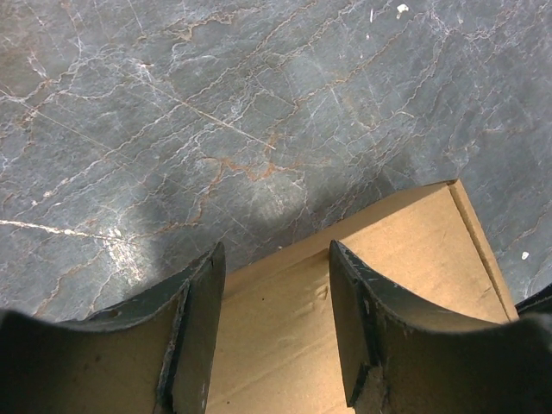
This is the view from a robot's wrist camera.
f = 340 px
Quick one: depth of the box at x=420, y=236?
16.4 cm
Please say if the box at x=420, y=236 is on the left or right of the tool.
right
